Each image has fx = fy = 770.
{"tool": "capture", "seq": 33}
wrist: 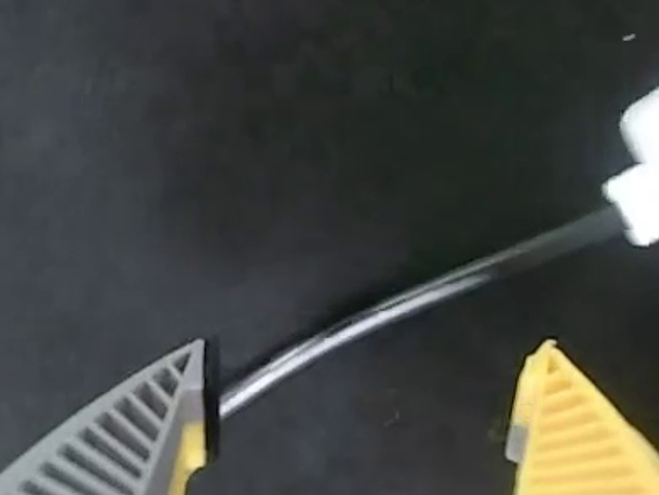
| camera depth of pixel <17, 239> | 14.5 centimetres. |
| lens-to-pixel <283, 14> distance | 13.6 centimetres. |
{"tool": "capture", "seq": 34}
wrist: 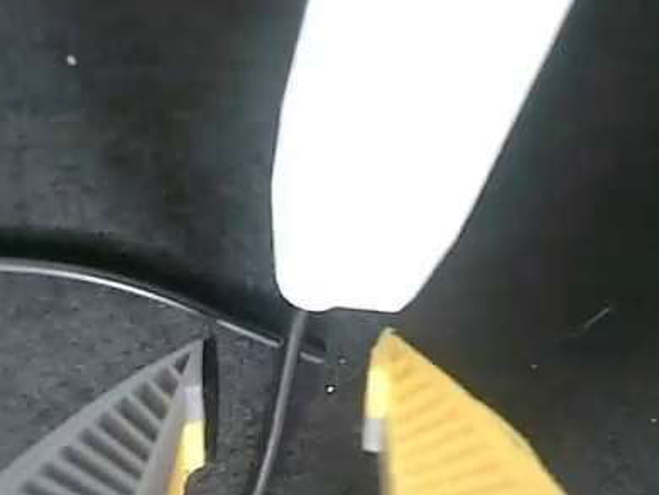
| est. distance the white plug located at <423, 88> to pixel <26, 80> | 5.5 centimetres. |
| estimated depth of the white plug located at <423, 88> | 9.2 centimetres. |
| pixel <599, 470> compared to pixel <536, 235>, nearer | Pixel <536, 235>. |
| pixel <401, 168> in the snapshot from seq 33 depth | 13.9 centimetres. |
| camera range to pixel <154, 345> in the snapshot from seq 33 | 14.7 centimetres. |
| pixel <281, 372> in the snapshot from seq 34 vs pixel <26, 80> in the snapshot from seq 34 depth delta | 3.7 centimetres. |
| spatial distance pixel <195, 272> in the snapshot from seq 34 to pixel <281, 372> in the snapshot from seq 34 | 2.7 centimetres. |
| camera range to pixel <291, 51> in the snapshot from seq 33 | 13.7 centimetres. |
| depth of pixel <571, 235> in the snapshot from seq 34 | 13.2 centimetres. |
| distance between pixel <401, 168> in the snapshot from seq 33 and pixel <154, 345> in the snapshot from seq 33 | 5.8 centimetres. |
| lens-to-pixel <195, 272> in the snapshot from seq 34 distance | 12.7 centimetres. |
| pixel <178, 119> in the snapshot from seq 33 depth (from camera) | 14.0 centimetres. |
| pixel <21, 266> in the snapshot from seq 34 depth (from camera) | 12.0 centimetres. |
